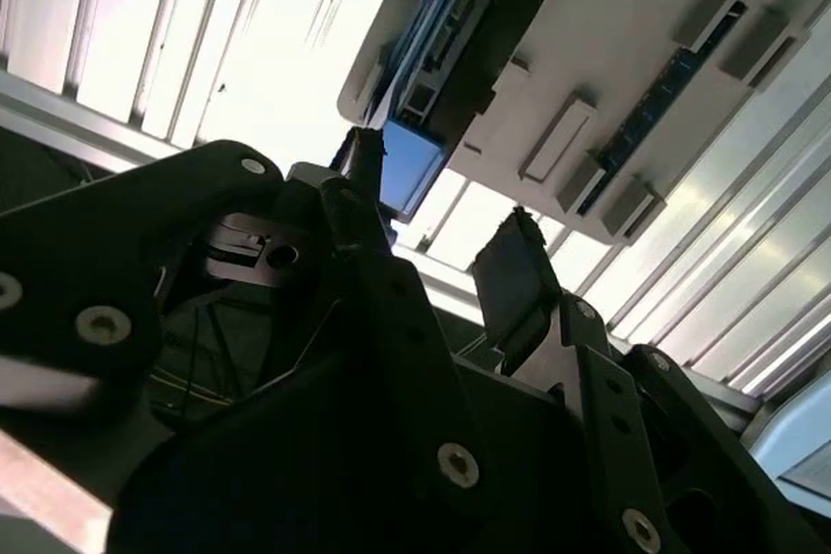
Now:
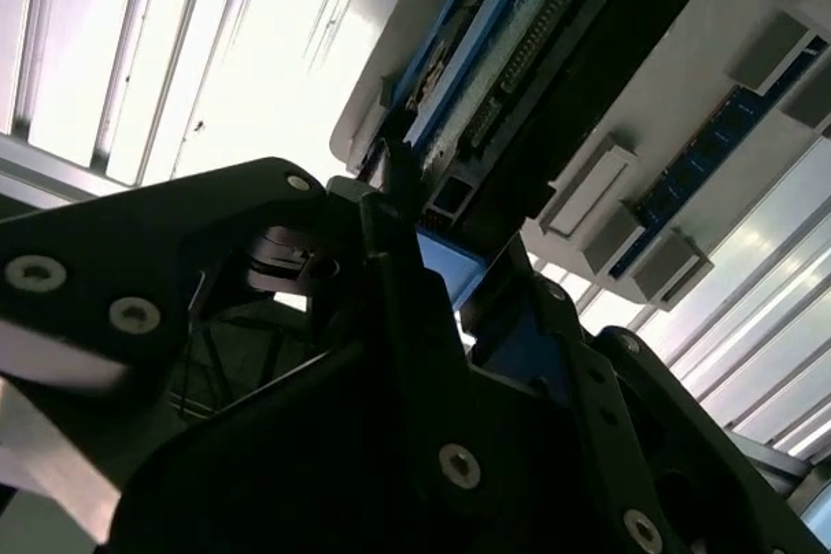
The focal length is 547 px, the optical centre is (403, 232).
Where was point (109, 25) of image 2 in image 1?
[148, 0]
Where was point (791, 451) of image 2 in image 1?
[744, 389]
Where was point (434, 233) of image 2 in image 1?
[415, 126]
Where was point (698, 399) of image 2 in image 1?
[664, 336]
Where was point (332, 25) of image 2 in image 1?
[336, 0]
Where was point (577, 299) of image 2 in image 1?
[552, 242]
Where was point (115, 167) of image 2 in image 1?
[150, 124]
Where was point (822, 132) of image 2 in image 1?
[749, 83]
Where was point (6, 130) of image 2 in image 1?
[58, 91]
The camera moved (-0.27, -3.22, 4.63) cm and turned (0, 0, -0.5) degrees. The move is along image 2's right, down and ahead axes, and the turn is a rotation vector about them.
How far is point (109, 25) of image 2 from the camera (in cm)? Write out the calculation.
In image 1: (148, 0)
Lens distortion: small
Corrected for the turn = (148, 0) rotated by (0, 0, 0.5) degrees = (150, -2)
Shift in x = 150 - 109 = 41 px
Pixels from centre = 150 - 403 = -253 px
Depth = (focal length · move right - pixels from centre · move ahead) / shift = (547 · (-0.27) - (-253) · 4.63) / 41 = (-147.69 - (-1171.39)) / 41 = 1023.7 / 41 = 25.0 cm
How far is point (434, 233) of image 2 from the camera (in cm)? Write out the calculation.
In image 1: (415, 126)
Lens distortion: small
Corrected for the turn = (415, 126) rotated by (0, 0, 0.5) degrees = (416, 126)
Shift in y = 126 - 233 = -107 px
Pixels from centre = 126 - 232 = -106 px
Depth = (focal length · move down - pixels from centre · move ahead) / shift = (547 · (-3.22) - (-106) · 4.63) / (-107) = (-1761.34 - (-490.78)) / (-107) = -1270.56 / (-107) = 11.9 cm
